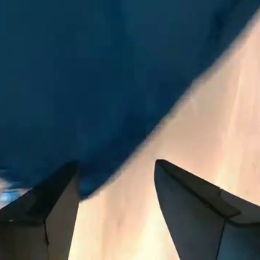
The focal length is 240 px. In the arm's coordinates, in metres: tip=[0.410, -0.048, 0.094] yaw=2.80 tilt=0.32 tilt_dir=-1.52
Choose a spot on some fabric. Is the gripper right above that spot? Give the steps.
Fabric: at (86, 108)
Spot straight below the gripper: (124, 146)
Gap right in the picture: about -0.031 m
Gap up in the picture: about 0.031 m
Picture right, in the arm's axes = (cos(yaw), sin(yaw)) = (cos(2.80), sin(2.80)) = (-0.942, 0.335)
Picture up, in the arm's axes = (-sin(yaw), cos(yaw)) = (-0.335, -0.942)
Move = gap right * picture right + gap up * picture up = -0.031 * (-0.942, 0.335) + 0.031 * (-0.335, -0.942) = (0.019, -0.040) m
New position = tip + move = (0.410, -0.048) + (0.019, -0.040) = (0.429, -0.088) m
Distance to move = sqrt(0.019^2 + (-0.040)^2) = 0.044 m
Lined up (within 0.02 m)? 0.044 >= 0.02, so no
